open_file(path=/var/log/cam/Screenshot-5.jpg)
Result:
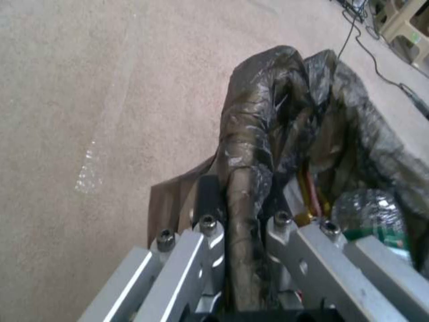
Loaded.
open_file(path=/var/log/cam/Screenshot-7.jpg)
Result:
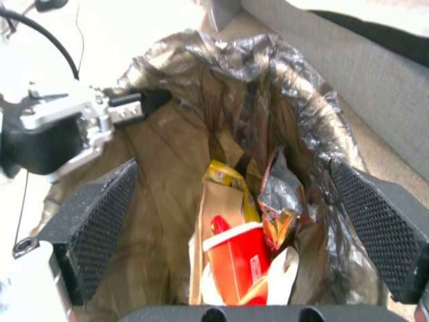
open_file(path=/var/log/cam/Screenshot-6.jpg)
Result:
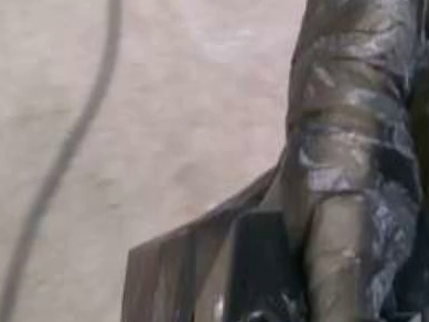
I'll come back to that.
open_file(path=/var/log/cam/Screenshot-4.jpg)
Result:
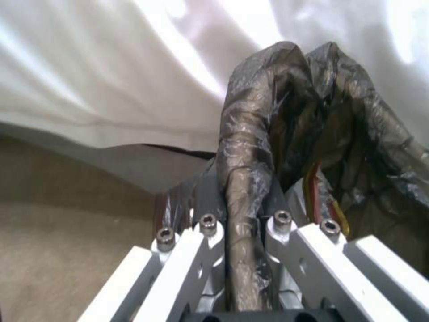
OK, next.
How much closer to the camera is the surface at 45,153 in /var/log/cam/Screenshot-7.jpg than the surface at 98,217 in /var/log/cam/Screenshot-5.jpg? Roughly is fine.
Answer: 266mm.
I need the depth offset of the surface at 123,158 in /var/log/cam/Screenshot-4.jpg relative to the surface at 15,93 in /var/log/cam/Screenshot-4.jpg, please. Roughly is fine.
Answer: Approximately 280mm.
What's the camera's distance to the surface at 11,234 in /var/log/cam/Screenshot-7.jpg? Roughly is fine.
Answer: Approximately 628mm.
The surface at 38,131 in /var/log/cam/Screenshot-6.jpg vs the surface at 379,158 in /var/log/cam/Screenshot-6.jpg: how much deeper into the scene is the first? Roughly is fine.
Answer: Approximately 447mm.
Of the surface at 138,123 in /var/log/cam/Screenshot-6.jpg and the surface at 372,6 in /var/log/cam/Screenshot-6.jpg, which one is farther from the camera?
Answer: The surface at 138,123 in /var/log/cam/Screenshot-6.jpg.
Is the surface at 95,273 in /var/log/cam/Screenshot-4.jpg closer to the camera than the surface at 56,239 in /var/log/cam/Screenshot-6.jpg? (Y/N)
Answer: Y.
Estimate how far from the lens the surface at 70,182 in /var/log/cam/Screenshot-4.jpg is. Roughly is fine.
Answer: Approximately 529mm.
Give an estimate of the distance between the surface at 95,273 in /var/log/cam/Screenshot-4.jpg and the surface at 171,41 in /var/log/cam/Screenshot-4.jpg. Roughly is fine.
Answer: Approximately 419mm.
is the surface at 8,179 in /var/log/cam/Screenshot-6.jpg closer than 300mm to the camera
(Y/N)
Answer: N.
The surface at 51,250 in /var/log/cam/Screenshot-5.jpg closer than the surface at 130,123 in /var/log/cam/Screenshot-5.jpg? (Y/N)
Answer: Y.
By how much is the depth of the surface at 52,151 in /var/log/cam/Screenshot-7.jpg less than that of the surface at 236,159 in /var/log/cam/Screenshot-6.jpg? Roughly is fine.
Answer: 375mm.
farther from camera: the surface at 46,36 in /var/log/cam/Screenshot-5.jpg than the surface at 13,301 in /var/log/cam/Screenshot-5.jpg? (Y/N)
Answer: Y.
